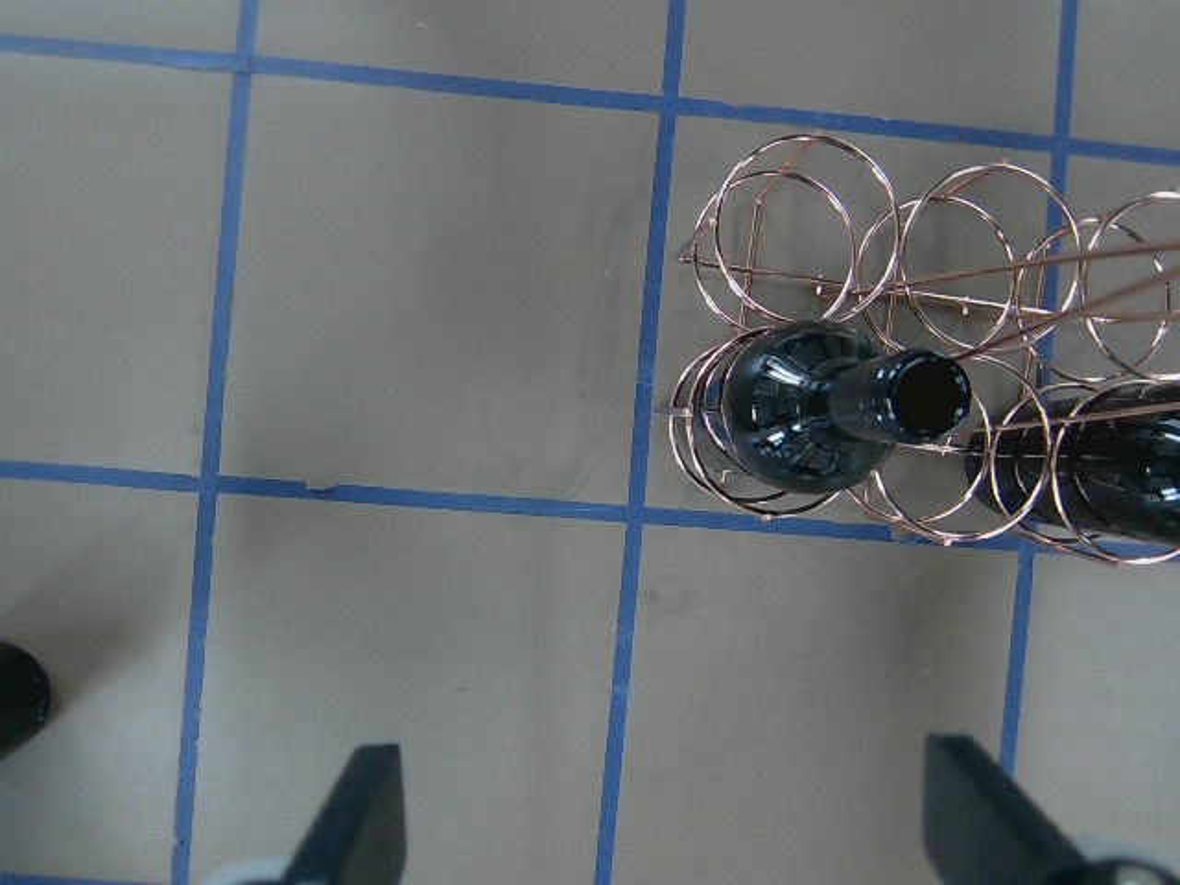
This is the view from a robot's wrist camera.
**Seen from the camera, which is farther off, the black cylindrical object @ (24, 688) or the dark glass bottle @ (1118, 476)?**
the black cylindrical object

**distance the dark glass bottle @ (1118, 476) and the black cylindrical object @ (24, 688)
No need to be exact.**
56 centimeters

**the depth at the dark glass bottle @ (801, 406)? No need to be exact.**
32 centimeters

